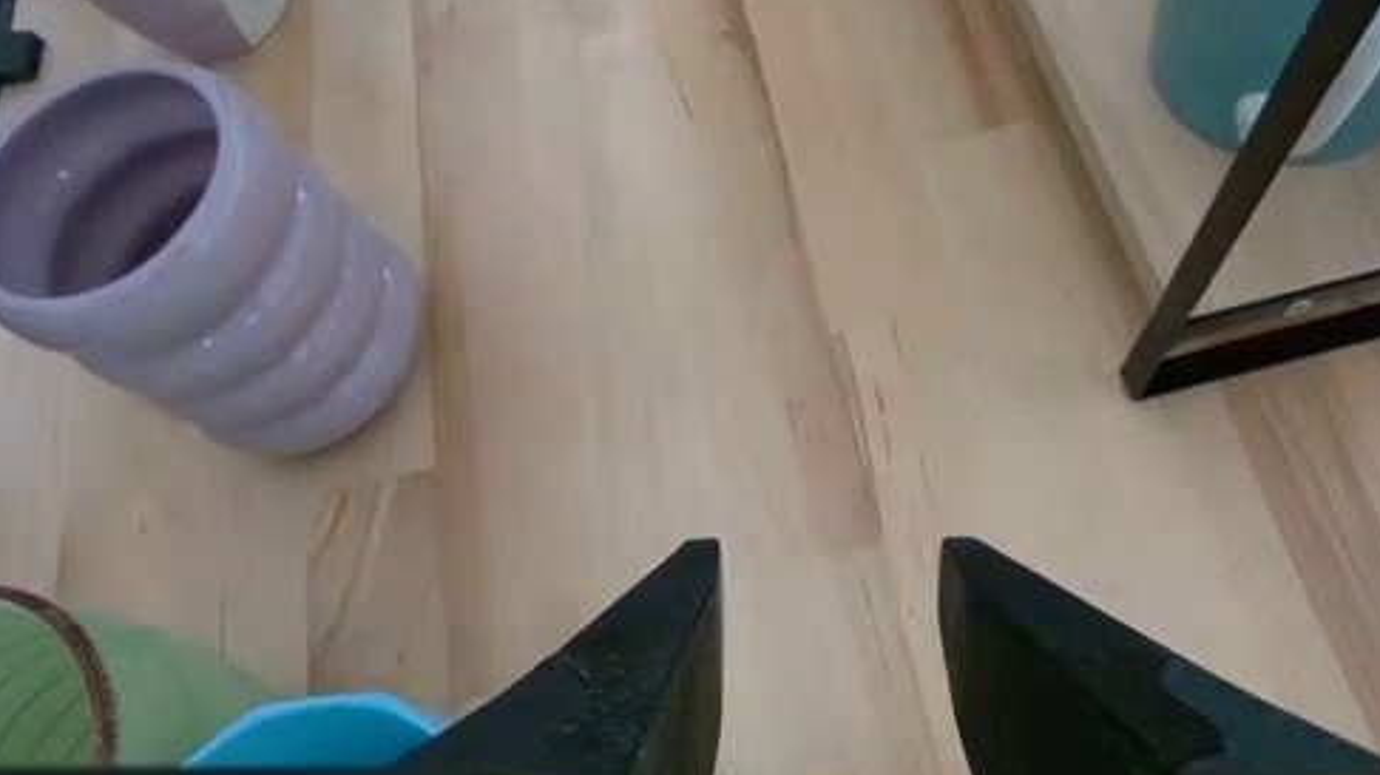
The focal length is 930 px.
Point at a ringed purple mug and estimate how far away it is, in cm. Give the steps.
Position in the image: (166, 251)
Opposite edges: (81, 362), (292, 151)
Apparent size = sqrt((292 - 81)^2 + (362 - 151)^2) = 298 px
Physical size ≈ 7.7 cm
Distance from the camera = focal length * physical size / apparent size = 930 * 7.7 / 298 = 24.0 cm
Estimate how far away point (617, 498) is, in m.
0.297
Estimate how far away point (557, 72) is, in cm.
37.1
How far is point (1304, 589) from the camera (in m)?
0.258
